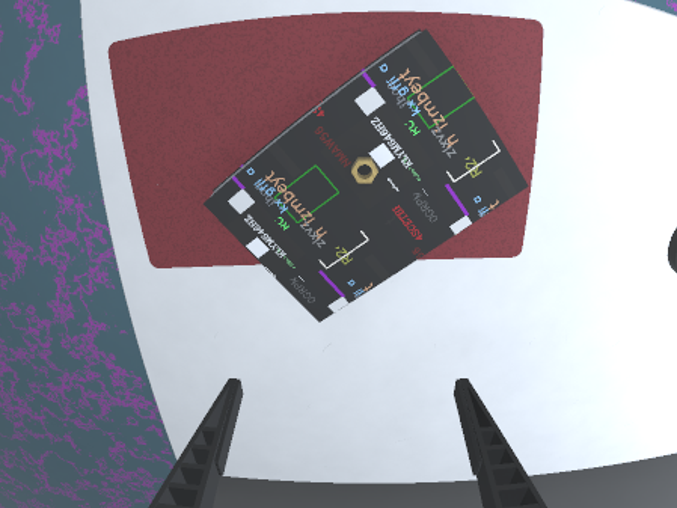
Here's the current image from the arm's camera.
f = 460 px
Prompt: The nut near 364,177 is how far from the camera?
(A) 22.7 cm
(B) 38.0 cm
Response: B

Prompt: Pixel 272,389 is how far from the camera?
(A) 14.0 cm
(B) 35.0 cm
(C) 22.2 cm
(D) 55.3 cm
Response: D

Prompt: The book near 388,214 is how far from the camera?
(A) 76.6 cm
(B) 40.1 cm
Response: B

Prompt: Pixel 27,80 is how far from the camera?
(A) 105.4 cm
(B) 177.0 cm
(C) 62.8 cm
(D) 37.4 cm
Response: A

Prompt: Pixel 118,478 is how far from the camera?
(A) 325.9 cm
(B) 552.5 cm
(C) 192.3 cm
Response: C

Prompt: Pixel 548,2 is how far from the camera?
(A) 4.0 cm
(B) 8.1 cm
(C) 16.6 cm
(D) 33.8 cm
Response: D

